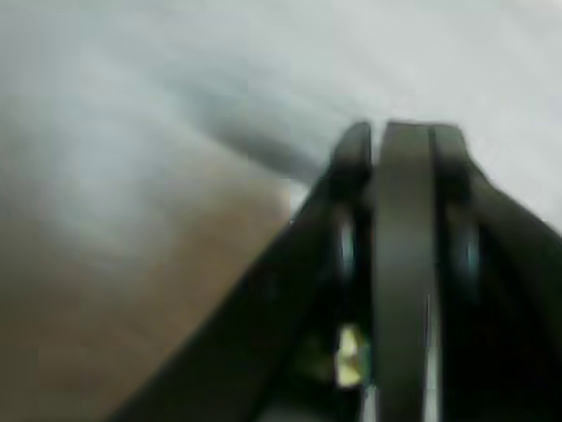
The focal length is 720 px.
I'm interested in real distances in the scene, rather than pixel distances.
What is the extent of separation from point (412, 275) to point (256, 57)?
120 mm

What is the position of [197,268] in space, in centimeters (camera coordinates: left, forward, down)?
(2.0, 19.3, 1.5)

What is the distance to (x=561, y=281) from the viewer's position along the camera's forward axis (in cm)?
7.9

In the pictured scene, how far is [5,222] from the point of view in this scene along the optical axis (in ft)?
0.64

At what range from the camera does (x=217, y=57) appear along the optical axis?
198mm

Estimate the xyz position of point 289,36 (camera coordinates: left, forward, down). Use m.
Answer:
(-0.003, 0.199, -0.047)

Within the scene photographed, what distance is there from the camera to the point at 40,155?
0.646 ft

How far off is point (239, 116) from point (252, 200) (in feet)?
0.07

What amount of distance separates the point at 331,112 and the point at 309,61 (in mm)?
15

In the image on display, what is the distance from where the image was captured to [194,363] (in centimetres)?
7.5

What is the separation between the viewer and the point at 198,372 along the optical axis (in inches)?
2.89

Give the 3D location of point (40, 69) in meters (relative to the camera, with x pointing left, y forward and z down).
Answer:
(0.059, 0.199, -0.036)

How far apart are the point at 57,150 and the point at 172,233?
3.5cm

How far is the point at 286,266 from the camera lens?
8.8cm

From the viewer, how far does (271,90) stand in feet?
0.65

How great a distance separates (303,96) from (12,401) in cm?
10.6

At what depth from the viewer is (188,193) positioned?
195 millimetres

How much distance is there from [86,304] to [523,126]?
0.410ft
